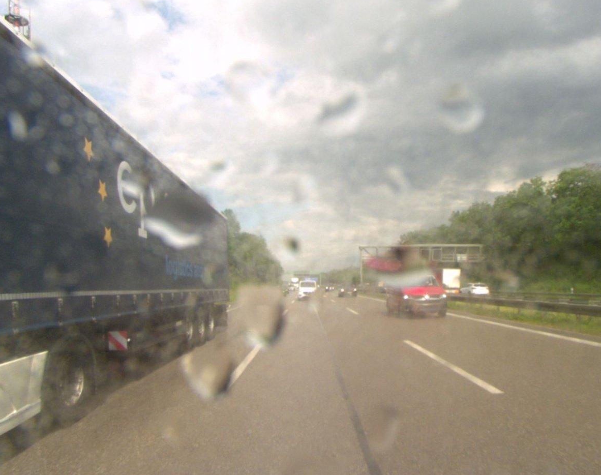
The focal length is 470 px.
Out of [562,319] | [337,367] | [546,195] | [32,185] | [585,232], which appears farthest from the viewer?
[546,195]

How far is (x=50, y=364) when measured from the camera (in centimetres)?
488

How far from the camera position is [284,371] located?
8847 millimetres

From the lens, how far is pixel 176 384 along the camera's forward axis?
26.2 ft

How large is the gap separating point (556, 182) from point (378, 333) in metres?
64.4

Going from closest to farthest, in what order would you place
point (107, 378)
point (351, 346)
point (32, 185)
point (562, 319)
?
point (32, 185) < point (107, 378) < point (351, 346) < point (562, 319)

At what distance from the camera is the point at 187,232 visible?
11.1m

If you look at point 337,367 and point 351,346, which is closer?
point 337,367

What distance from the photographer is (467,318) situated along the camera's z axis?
62.0 ft

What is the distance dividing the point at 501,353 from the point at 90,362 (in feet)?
26.8

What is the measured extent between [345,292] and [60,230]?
5119 centimetres

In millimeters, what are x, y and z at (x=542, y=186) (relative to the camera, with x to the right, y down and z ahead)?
(35599, -7248, 70056)

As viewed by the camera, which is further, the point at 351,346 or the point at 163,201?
the point at 351,346

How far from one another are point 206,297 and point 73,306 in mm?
7370

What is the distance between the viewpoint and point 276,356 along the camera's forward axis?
35.3ft

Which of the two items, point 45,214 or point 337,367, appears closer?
point 45,214

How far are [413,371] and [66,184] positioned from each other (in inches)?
249

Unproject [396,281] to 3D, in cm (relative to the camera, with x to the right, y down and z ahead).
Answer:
(461, 217, 2238)

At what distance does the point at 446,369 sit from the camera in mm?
8338

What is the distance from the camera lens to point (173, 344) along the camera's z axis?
10.5 metres

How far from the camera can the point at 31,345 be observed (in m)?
4.48

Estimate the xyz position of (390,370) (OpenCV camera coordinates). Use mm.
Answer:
(1667, 2475, 8466)

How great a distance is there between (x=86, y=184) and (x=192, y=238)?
5.46 meters
